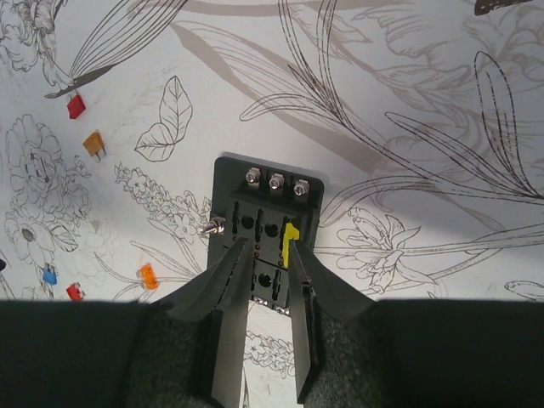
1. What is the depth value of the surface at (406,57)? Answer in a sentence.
The surface at (406,57) sits about 146 millimetres away.
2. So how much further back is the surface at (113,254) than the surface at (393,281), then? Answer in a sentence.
My estimate is 115 millimetres.
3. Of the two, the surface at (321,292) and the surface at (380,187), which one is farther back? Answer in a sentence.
The surface at (380,187) sits farther back.
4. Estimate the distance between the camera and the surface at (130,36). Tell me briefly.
Around 225 millimetres.
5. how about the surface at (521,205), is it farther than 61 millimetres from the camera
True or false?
True.
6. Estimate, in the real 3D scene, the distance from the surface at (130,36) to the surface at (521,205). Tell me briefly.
Approximately 247 millimetres.
